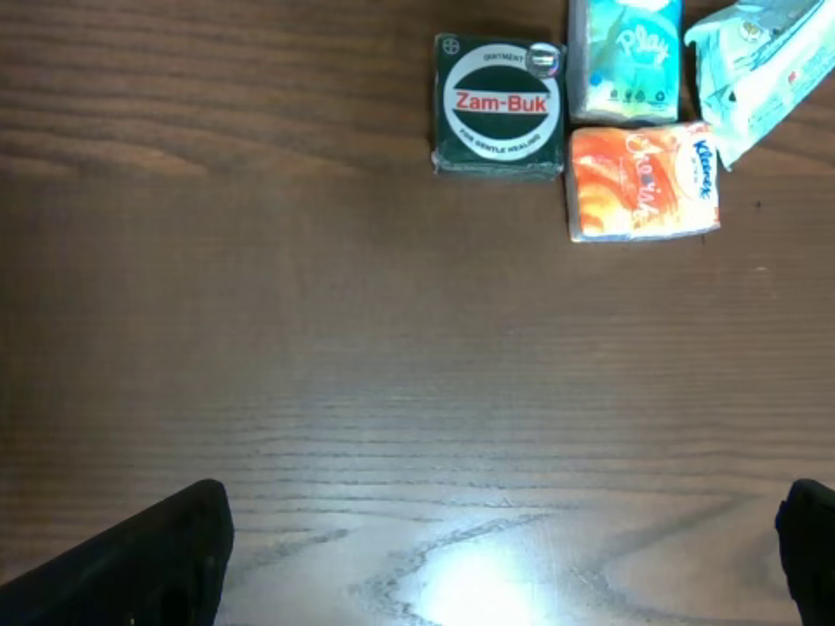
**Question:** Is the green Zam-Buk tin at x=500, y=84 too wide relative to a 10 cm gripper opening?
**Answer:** no

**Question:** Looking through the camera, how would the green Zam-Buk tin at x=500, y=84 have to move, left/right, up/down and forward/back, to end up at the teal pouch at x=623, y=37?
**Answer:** 5.9 cm right, 2.2 cm up and 0.2 cm back

